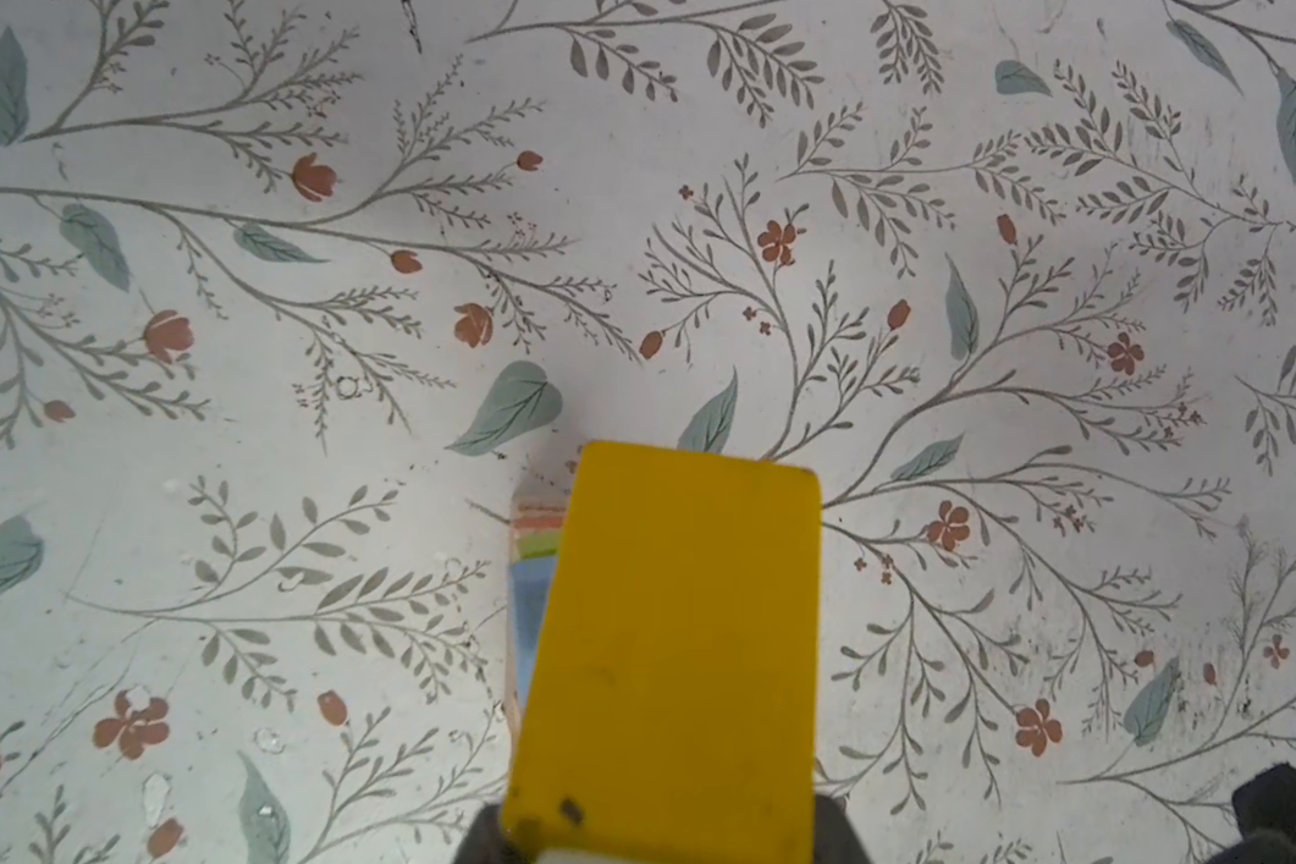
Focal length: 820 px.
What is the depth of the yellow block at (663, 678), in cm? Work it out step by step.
Physical size ~ 2.9 cm
Edge pixels: (538, 658), (814, 702)
Size in pixels = sqrt((814 - 538)**2 + (702 - 658)**2) = 279 px
Distance = focal length * physical size / size in pixels = 820 * 2.9 / 279 = 8.5 cm
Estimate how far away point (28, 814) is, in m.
0.207
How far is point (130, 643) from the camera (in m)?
0.213
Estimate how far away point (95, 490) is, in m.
0.211
